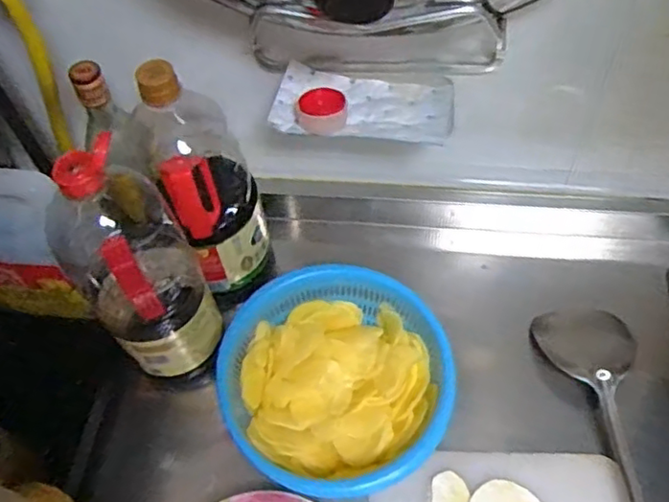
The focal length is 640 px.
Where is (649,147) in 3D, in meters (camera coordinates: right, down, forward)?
(0.330, -0.109, 0.675)

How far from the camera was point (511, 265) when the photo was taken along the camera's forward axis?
3.456 feet

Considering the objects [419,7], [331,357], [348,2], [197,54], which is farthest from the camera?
[197,54]

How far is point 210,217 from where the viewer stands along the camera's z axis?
0.632 metres

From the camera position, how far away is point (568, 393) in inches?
26.12

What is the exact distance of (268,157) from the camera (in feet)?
2.553

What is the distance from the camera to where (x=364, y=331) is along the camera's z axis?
2.193 ft

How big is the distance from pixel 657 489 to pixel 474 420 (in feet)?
1.546

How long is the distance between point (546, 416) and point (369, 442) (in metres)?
0.571

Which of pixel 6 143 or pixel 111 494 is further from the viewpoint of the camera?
pixel 111 494

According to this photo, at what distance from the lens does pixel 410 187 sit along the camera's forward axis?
29.97 inches

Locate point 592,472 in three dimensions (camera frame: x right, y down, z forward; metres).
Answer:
(0.241, 0.207, 0.600)

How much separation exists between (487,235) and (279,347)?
0.299 metres

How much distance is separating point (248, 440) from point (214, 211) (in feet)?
0.722

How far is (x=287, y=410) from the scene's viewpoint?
63.3cm

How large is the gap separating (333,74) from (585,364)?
0.387 metres

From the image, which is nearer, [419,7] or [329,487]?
[419,7]

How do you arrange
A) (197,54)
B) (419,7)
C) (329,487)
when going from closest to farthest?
1. (419,7)
2. (329,487)
3. (197,54)

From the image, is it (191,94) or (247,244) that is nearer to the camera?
(191,94)

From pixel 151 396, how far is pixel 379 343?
0.861 ft

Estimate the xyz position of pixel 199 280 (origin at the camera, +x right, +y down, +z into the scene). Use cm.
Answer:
(-12.9, 2.8, 61.6)

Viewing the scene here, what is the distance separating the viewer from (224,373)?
0.608m

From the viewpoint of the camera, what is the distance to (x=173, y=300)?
58.6 centimetres
